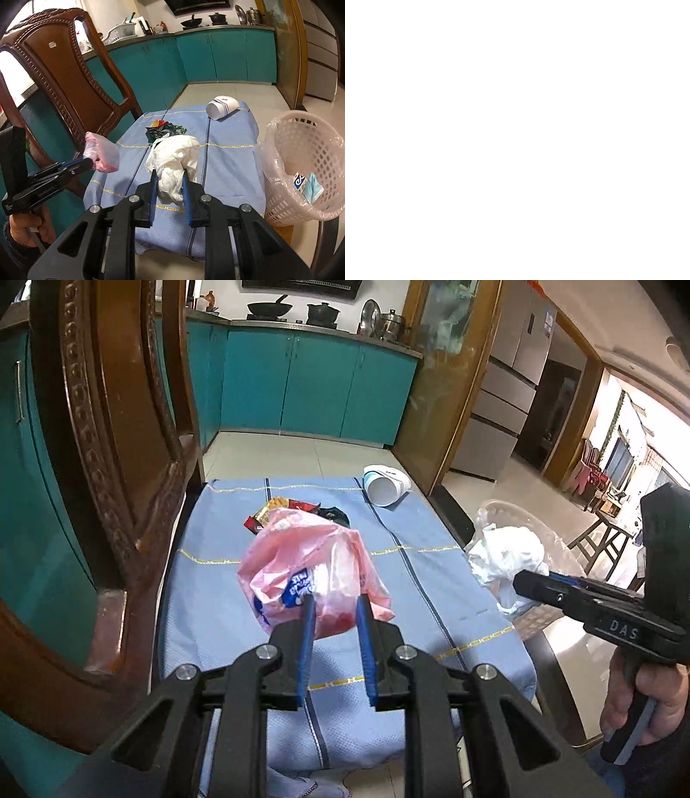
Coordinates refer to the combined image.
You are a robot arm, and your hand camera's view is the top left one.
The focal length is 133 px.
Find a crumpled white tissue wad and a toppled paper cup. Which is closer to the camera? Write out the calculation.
Crumpled white tissue wad: at (174, 163), depth ≈ 11.5 cm
Toppled paper cup: at (222, 106), depth ≈ 34.0 cm
Compare the depths: 11.5 < 34.0
Answer: crumpled white tissue wad
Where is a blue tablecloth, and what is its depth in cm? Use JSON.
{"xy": [226, 172], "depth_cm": 24.1}
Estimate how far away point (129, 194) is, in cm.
26.9
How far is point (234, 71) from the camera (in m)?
1.38
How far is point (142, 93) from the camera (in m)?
0.97
